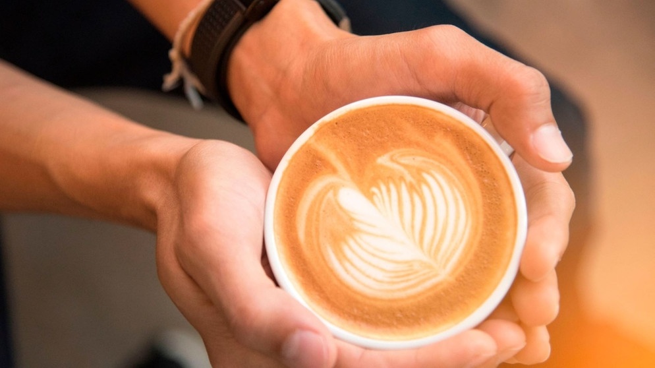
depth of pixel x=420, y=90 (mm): 354
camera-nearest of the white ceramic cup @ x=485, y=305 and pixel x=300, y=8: white ceramic cup @ x=485, y=305
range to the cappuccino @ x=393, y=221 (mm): 331
